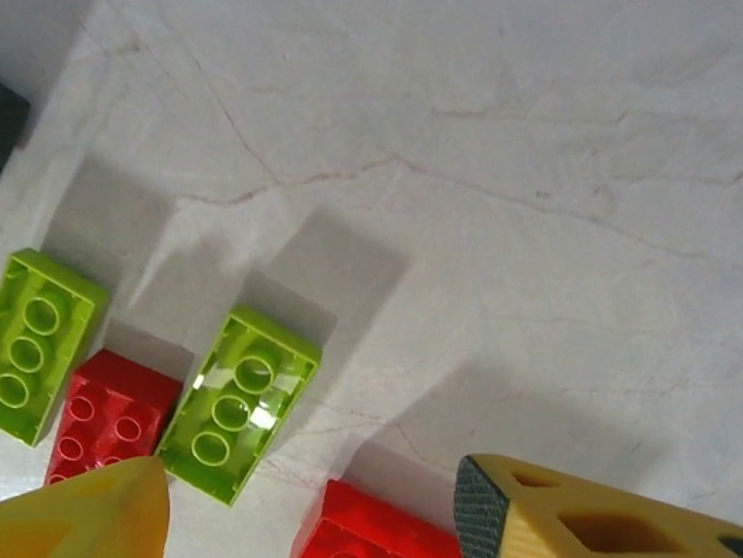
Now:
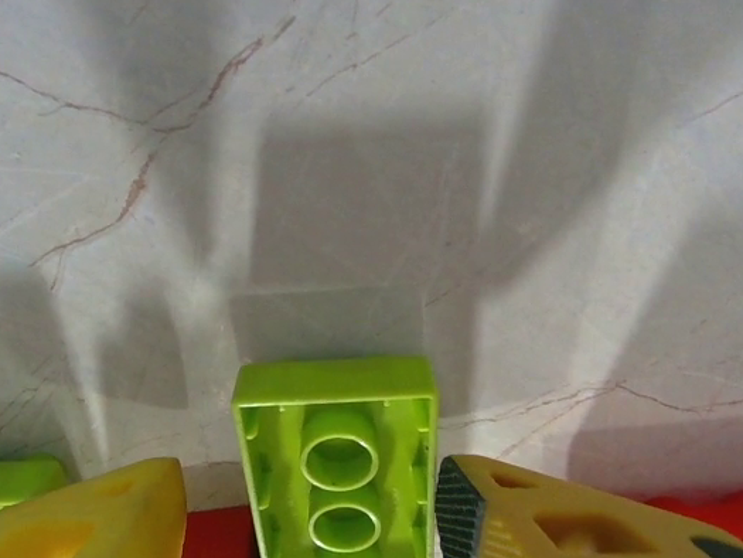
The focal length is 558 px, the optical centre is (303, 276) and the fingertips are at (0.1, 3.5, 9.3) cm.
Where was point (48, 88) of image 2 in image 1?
[243, 134]
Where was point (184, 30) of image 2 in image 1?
[313, 151]
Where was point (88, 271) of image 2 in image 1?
[196, 215]
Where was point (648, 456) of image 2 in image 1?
[393, 475]
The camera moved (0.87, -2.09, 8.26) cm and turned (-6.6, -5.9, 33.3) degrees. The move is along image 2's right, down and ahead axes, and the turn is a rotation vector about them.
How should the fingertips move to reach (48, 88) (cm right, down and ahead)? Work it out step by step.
In image 1: (243, 134)
Lens distortion: small
Without the rotation = (243, 134) rotated by (6.6, 5.9, -33.3) degrees = (209, 111)
Shift in x = 209 - 48 = 161 px
Pixels from centre = 209 - 303 = -94 px
Depth = (focal length · move right - pixels from centre · move ahead) / shift = (558 · 0.87 - (-94) · 8.26) / 161 = (485.46 - (-776.44)) / 161 = 1261.9 / 161 = 7.8 cm
Right of the camera = (x - centre x) · depth / focal length = (48 - 303) · 7.8 / 558 = -3.6 cm
Down from the camera = (y - centre y) · depth / focal length = (88 - 276) · 7.8 / 558 = -2.6 cm
From the fingertips = (right, down, depth) - fingertips = (-3.6, -2.6, 7.8) - (0.1, 3.5, 9.3) = (-3.7, -6.1, -1.5) cm
Would the fingertips close on that exact spot? no
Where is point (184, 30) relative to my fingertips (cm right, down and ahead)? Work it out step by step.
In image 1: (313, 151)
Lens distortion: small
Without the rotation = (313, 151) rotated by (6.6, 5.9, -33.3) degrees = (277, 84)
Shift in x = 277 - 184 = 93 px
Pixels from centre = 277 - 303 = -26 px
Depth = (focal length · move right - pixels from centre · move ahead) / shift = (558 · 0.87 - (-26) · 8.26) / 93 = (485.46 - (-214.76)) / 93 = 700.22 / 93 = 7.5 cm
Right of the camera = (x - centre x) · depth / focal length = (184 - 303) · 7.5 / 558 = -1.6 cm
Down from the camera = (y - centre y) · depth / focal length = (30 - 276) · 7.5 / 558 = -3.3 cm
From the fingertips = (right, down, depth) - fingertips = (-1.6, -3.3, 7.5) - (0.1, 3.5, 9.3) = (-1.7, -6.8, -1.8) cm
Would the fingertips close on that exact spot? no
